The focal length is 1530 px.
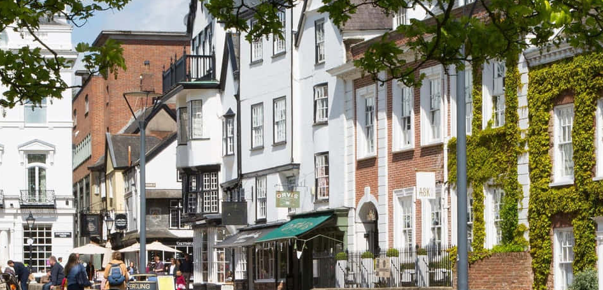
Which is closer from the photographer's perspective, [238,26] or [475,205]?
[238,26]

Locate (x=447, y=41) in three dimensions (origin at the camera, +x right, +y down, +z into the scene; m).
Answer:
(1.30, -0.93, 13.60)

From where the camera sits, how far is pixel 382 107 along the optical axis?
4792cm

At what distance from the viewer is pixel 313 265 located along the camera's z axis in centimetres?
5357

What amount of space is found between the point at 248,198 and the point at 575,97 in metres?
25.7

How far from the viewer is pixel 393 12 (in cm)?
1472

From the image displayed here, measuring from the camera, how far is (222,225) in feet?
213

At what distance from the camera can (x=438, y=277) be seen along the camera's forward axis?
41.5 meters

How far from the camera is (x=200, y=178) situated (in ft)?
220

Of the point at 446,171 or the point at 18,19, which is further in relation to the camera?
the point at 446,171

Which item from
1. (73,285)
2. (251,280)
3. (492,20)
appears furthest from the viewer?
(251,280)

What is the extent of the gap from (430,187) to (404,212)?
483cm

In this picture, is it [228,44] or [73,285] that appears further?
[228,44]

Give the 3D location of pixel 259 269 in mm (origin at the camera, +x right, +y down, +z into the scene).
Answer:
(-1622, 4825, 59185)

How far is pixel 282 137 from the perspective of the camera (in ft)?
187

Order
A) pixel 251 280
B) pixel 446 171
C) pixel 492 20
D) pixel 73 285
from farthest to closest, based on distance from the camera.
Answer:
1. pixel 251 280
2. pixel 446 171
3. pixel 73 285
4. pixel 492 20

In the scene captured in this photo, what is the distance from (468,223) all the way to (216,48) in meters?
26.6

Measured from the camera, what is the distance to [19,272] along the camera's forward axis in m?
60.8

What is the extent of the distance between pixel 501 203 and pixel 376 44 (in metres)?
27.2

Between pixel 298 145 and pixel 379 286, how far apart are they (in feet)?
40.5

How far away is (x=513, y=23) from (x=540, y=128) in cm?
2578

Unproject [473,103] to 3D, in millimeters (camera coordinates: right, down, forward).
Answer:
(4768, -1148, 42302)

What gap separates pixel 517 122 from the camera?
3994 cm
